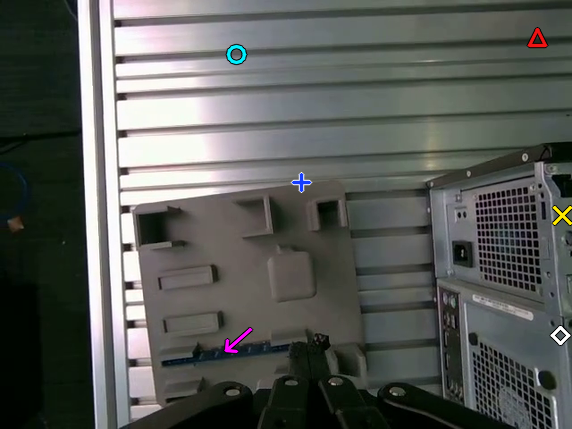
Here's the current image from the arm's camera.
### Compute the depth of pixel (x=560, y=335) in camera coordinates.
Approx. 8.0 in.

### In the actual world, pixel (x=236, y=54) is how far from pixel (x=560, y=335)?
Approx. 14.4 in.

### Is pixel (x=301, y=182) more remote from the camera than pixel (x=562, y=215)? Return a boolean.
True

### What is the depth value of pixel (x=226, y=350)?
Approx. 13.5 in.

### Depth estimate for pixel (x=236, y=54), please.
Approx. 14.8 in.

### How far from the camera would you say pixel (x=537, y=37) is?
Approx. 14.9 in.

